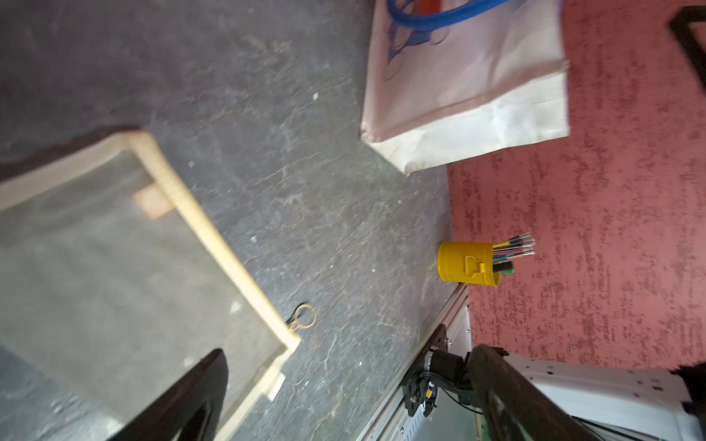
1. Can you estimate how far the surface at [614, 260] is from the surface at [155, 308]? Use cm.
80.4 cm
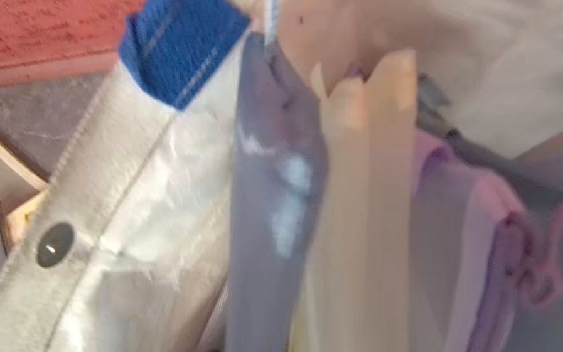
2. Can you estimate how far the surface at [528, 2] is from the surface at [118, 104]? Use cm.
14.2 cm
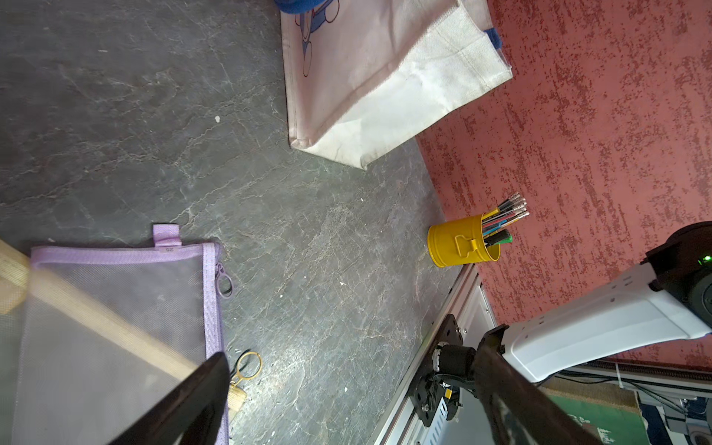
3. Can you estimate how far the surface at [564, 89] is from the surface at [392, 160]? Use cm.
34.4 cm
